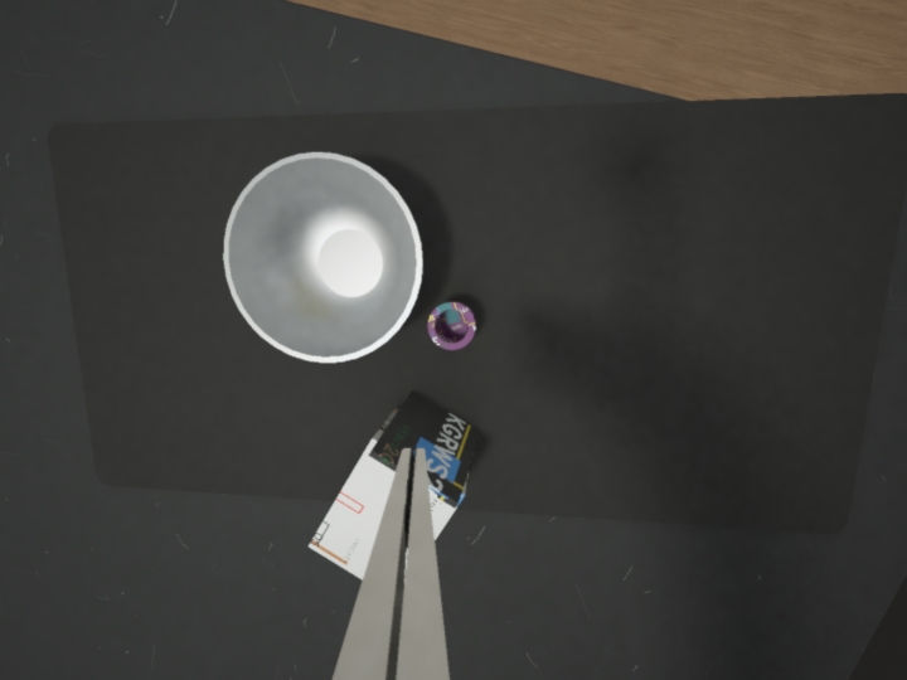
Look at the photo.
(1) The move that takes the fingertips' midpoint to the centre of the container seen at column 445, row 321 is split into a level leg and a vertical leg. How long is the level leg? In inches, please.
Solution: 1.0
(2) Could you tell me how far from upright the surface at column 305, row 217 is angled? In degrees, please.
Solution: 44
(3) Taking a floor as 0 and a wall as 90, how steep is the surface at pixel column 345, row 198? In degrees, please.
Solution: 49
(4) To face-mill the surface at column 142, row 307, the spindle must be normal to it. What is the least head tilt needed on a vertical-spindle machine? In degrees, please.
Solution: 0
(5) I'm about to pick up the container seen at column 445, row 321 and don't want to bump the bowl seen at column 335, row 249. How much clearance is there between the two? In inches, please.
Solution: 0.6
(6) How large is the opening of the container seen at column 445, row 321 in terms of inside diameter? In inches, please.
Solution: 0.9
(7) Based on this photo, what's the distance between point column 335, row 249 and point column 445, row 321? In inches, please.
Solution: 3.7
